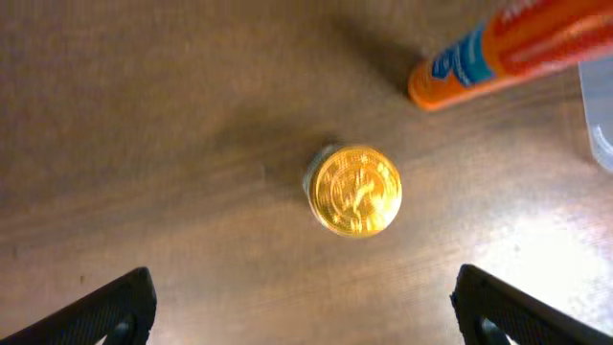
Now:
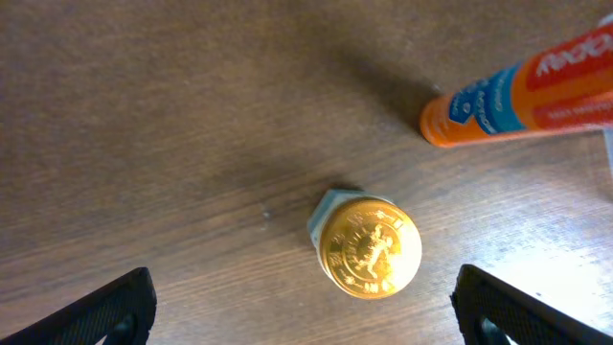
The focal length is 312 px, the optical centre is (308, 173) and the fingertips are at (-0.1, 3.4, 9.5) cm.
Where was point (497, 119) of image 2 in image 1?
[471, 70]
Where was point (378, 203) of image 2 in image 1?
[362, 150]
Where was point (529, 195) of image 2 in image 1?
[510, 157]
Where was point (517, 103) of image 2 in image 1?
[487, 51]
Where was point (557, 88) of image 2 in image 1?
[519, 31]
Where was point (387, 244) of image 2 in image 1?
[370, 187]
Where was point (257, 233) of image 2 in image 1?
[255, 188]
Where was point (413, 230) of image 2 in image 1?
[394, 174]
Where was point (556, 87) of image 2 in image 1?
[518, 31]
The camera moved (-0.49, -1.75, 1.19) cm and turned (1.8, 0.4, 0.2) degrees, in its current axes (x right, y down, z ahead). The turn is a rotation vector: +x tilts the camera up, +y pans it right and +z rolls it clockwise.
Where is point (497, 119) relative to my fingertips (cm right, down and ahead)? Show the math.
Same point in image 1: (471, 70)
Lens distortion: small
Corrected for the turn = (471, 70) rotated by (-1.8, -0.4, -0.2) degrees = (466, 81)
Parallax in y = 81 - 119 = -38 px
Pixels from centre = 81 - 173 = -92 px
Depth = (focal length * move down - pixels from centre * move ahead) / parallax = (312 * (-1.75) - (-92) * 1.19) / (-38) = (-546 - (-109.48)) / (-38) = -436.52 / (-38) = 11.5 cm
Right of the camera = (x - centre x) * depth / focal length = (497 - 308) * 11.5 / 312 = 7.0 cm
Down from the camera = (y - centre y) * depth / focal length = (119 - 173) * 11.5 / 312 = -2.0 cm
From the fingertips = (right, down, depth) - fingertips = (7.0, -2.0, 11.5) - (-0.1, 3.4, 9.5) = (7.1, -5.4, 2.0) cm
Between the fingers? no
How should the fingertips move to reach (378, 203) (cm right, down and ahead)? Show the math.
Same point in image 1: (362, 150)
Lens distortion: small
Corrected for the turn = (362, 150) rotated by (-1.8, -0.4, -0.2) degrees = (360, 160)
Parallax in y = 160 - 203 = -43 px
Pixels from centre = 160 - 173 = -13 px
Depth = (focal length * move down - pixels from centre * move ahead) / parallax = (312 * (-1.75) - (-13) * 1.19) / (-43) = (-546 - (-15.47)) / (-43) = -530.53 / (-43) = 12.3 cm
Right of the camera = (x - centre x) * depth / focal length = (378 - 308) * 12.3 / 312 = 2.8 cm
Down from the camera = (y - centre y) * depth / focal length = (203 - 173) * 12.3 / 312 = 1.2 cm
From the fingertips = (right, down, depth) - fingertips = (2.8, 1.2, 12.3) - (-0.1, 3.4, 9.5) = (2.9, -2.2, 2.8) cm
Between the fingers? no
